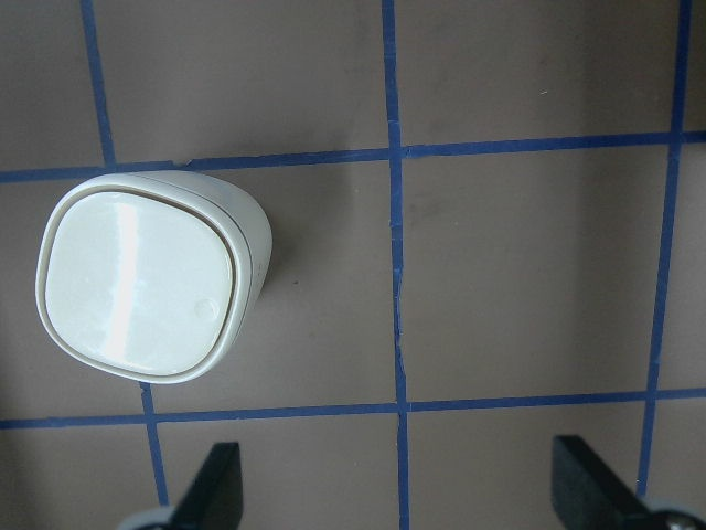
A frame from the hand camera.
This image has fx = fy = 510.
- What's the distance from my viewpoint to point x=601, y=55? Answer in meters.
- About 0.409 meters.
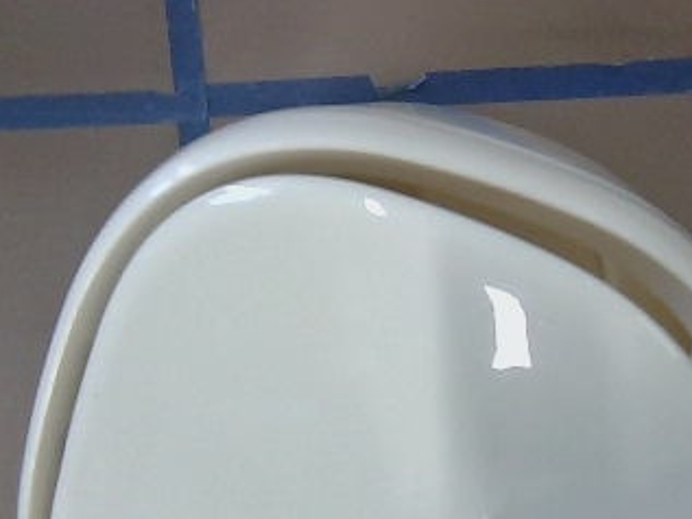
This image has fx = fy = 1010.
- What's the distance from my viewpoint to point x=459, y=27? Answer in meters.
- About 0.286 meters.
